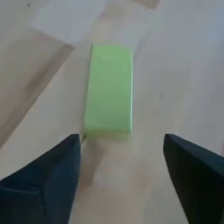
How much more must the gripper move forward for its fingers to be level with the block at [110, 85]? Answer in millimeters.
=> 45 mm.
